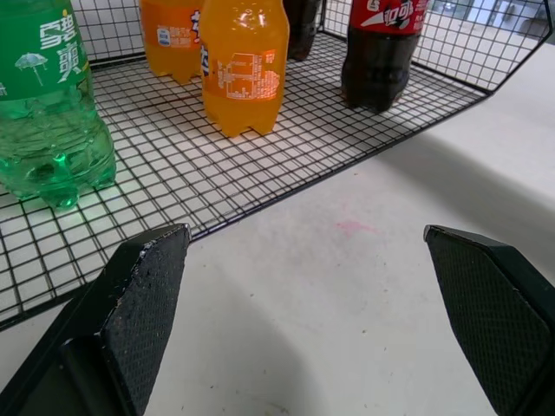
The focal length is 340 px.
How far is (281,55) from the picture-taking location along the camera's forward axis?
235 mm

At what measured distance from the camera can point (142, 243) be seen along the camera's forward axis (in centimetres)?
7.7

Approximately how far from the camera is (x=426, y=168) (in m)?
0.255

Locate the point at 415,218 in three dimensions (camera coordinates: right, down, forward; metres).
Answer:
(0.086, 0.006, 0.212)

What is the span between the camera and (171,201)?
0.682 ft

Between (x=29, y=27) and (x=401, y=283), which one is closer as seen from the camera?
(x=29, y=27)

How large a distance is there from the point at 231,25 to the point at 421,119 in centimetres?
19.5

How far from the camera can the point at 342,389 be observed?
0.133 metres

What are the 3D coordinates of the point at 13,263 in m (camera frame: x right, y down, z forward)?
(-0.129, 0.026, 0.166)

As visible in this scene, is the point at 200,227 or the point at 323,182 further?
the point at 323,182

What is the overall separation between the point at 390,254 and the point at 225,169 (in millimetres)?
121

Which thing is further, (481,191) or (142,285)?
(481,191)

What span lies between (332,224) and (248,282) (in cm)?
6.4

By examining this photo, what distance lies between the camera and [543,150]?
284 mm

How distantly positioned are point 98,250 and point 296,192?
0.389ft

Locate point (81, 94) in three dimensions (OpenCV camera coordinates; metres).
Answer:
(-0.099, -0.058, 0.170)

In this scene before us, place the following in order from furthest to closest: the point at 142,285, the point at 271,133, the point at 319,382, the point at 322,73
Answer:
the point at 322,73
the point at 271,133
the point at 319,382
the point at 142,285

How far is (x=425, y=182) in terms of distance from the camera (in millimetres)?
242

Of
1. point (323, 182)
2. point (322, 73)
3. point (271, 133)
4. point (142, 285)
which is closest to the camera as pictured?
point (142, 285)

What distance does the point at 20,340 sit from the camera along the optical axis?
0.446ft

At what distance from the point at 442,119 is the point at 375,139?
8.7 centimetres

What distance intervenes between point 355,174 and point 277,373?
0.490ft

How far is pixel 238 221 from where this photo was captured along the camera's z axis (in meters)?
0.198
